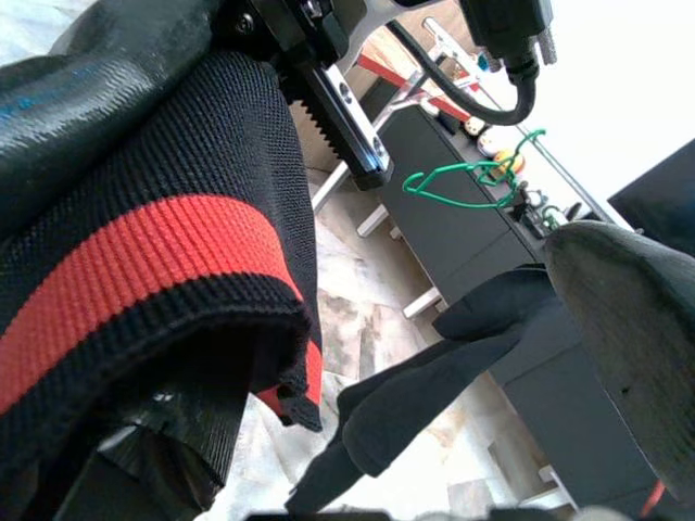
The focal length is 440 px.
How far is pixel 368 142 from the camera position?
127 millimetres

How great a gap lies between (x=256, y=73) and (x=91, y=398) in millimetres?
68

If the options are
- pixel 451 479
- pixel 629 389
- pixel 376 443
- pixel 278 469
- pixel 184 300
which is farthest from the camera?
pixel 451 479

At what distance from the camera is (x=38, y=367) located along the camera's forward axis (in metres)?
0.064

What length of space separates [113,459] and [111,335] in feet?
0.104

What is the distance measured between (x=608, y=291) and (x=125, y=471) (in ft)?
0.313

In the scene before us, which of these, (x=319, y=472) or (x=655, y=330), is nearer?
(x=655, y=330)

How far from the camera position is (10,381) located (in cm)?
6.4

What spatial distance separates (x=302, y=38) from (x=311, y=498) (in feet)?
2.745

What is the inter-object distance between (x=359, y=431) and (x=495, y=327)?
268 millimetres

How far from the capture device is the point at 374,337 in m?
1.335

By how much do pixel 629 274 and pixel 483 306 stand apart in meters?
0.592

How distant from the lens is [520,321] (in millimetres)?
613

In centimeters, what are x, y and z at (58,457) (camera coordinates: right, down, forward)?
(-4.8, 3.4, 7.2)

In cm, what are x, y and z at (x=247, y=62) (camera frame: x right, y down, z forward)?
(-2.1, -3.9, 9.0)

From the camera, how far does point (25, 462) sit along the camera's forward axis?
2.42 inches

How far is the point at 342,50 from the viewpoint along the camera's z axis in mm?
114

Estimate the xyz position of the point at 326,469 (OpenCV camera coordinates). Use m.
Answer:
(-0.042, 0.382, 0.758)

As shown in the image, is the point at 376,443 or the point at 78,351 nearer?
the point at 78,351

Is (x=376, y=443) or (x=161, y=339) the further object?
(x=376, y=443)

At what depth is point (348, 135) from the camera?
12.4cm

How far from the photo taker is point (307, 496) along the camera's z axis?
30.69 inches

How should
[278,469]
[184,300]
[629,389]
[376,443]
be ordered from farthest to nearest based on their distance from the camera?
[278,469] → [376,443] → [629,389] → [184,300]
